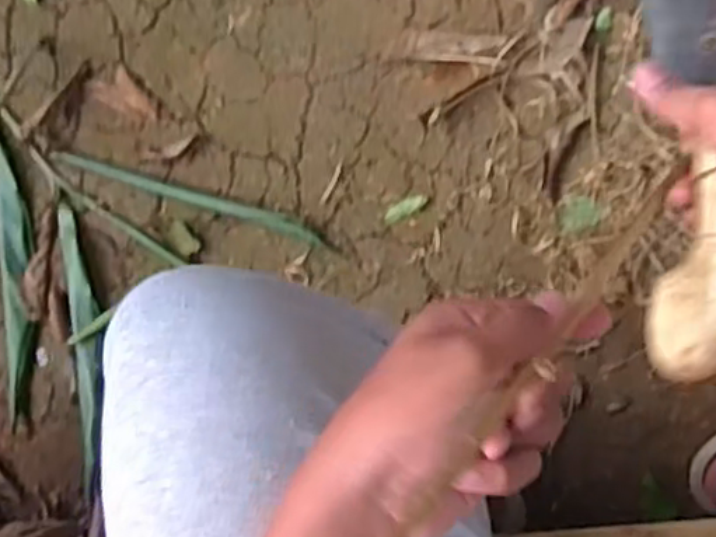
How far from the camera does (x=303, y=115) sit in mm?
1050

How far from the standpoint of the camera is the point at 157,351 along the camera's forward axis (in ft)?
1.539

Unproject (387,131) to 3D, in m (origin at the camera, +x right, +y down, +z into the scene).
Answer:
(0.038, -0.151, 1.025)

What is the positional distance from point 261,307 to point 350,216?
0.549 m

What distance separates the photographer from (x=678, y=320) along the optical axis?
1.655 ft

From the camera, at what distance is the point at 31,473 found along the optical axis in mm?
1079

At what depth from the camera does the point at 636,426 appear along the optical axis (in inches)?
36.93

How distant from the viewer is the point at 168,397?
0.456 metres

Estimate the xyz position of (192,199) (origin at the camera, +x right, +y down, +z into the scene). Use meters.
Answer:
(-0.185, -0.075, 1.071)

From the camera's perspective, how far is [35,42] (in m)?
1.113

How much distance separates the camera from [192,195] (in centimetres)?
107.2

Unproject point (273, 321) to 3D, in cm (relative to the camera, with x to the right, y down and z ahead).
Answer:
(-4.2, 3.0, 48.1)

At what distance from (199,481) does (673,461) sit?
643 mm

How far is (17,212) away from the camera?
1.097 metres
